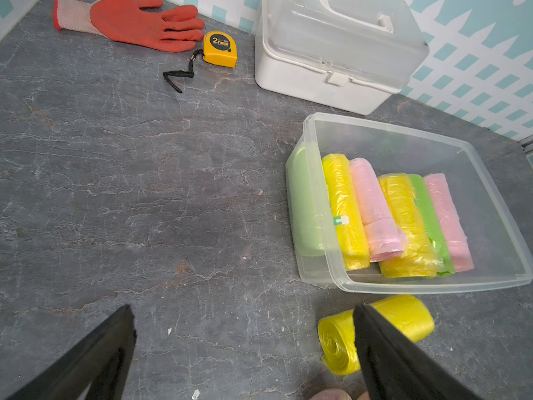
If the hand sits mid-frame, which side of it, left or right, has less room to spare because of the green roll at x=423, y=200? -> right
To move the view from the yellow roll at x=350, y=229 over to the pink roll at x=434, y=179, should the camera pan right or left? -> right
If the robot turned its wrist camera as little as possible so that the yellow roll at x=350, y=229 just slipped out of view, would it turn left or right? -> left
